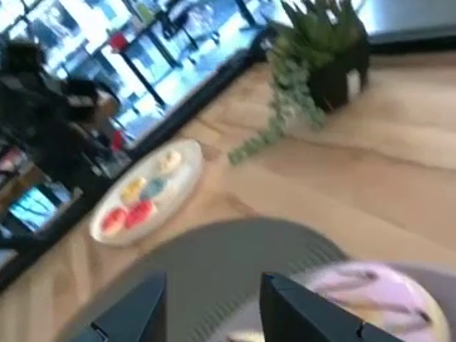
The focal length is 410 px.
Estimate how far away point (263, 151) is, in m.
0.47
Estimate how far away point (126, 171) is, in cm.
71.5
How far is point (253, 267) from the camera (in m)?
0.34
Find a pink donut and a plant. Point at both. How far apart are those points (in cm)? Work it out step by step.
Pink donut: at (369, 289), depth ≈ 20.8 cm
Plant: at (325, 30), depth ≈ 36.9 cm
Gap across the image ≈ 21.2 cm
Depth gap = 36.9 − 20.8 = 16.1 cm
Distance = √(gap across the image² + depth gap²) = √(21.2² + 16.1²) = 26.6 cm
